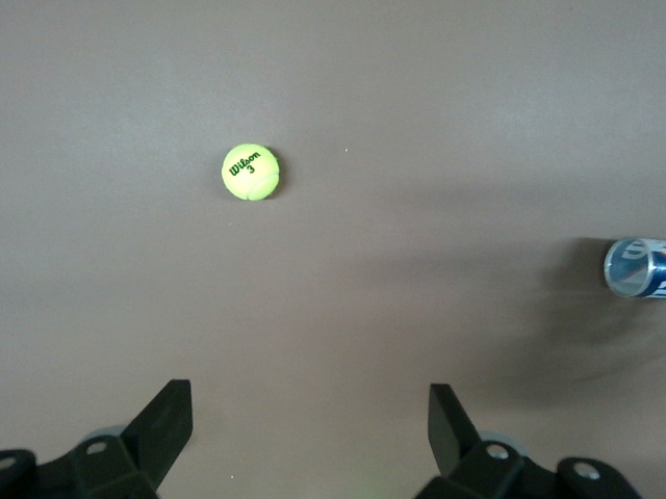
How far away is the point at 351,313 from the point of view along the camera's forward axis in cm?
57.5

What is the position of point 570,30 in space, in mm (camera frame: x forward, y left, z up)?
(497, -292, 278)

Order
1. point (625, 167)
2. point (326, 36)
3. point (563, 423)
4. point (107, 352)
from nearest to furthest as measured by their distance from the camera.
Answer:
point (326, 36), point (625, 167), point (107, 352), point (563, 423)

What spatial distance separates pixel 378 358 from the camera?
591 millimetres

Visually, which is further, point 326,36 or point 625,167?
point 625,167

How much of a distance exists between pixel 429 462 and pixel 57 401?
0.57 m

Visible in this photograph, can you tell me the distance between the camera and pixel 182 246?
1.801ft

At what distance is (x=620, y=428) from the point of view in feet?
2.06

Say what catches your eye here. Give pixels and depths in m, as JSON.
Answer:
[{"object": "ball", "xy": [250, 173], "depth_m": 0.468}]

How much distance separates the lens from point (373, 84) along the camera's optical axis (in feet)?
1.66

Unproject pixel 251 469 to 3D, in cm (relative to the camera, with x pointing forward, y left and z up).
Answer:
(63.1, 13.4, -34.0)

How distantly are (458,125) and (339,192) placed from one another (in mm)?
176

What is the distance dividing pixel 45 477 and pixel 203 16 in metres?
0.52

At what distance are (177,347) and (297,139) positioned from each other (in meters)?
0.34

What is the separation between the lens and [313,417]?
2.006ft

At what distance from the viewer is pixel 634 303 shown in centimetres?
58.0

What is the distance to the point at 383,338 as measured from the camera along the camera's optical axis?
1.916ft

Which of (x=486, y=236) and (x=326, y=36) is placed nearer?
(x=326, y=36)
